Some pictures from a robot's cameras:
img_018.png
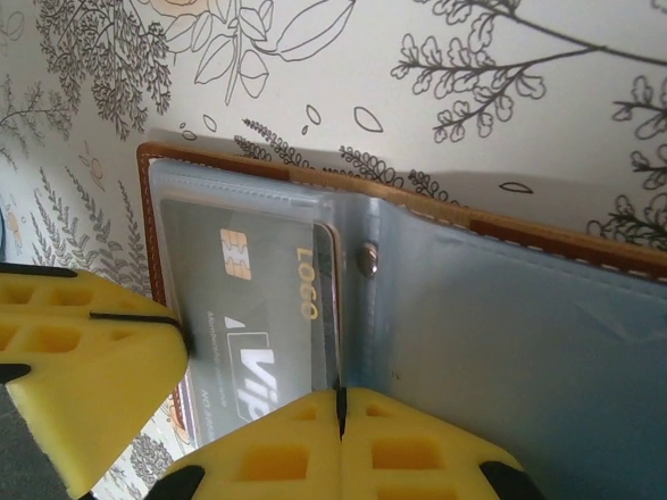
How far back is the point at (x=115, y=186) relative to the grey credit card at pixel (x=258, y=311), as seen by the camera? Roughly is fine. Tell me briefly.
Approximately 2 inches.

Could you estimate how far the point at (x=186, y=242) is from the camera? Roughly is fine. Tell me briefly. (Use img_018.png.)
About 5 inches from the camera.

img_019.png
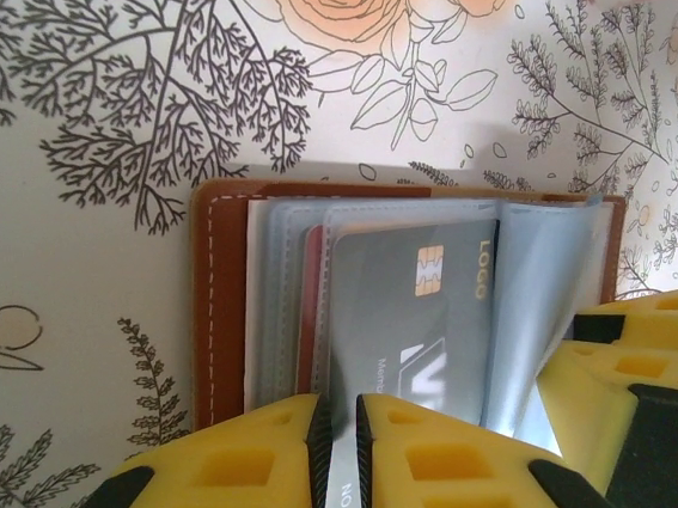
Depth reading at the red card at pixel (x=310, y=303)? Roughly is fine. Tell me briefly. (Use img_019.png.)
The depth is 3 inches.

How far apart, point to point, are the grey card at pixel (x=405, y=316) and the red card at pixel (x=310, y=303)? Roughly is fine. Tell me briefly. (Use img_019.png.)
Straight line: 1 inch.

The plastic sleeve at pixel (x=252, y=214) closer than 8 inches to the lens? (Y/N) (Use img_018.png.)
Y.

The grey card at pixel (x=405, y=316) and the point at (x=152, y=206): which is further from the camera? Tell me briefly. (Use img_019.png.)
The grey card at pixel (x=405, y=316) is deeper.

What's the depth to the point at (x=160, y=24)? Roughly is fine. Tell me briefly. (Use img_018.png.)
The point at (x=160, y=24) sits about 4 inches away.

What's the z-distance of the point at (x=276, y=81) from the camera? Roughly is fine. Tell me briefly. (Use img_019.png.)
Around 3 inches.

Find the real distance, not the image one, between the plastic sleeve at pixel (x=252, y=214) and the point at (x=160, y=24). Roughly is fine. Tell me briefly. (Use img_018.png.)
Estimated: 2 inches.

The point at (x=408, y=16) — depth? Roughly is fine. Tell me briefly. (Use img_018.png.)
3 inches, roughly.

